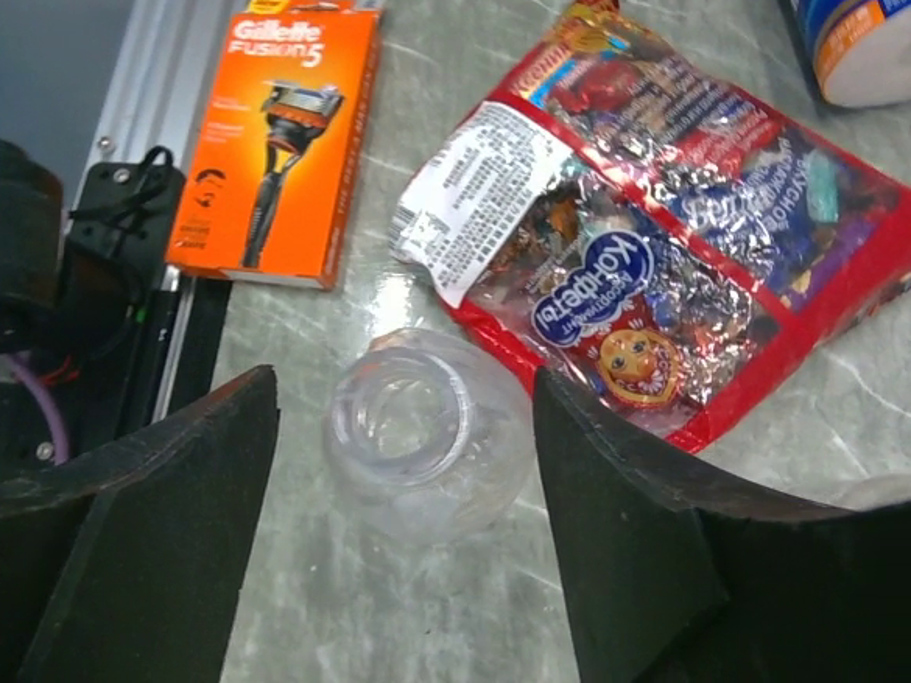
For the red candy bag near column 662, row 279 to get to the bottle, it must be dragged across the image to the left.
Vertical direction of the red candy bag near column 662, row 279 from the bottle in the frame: up
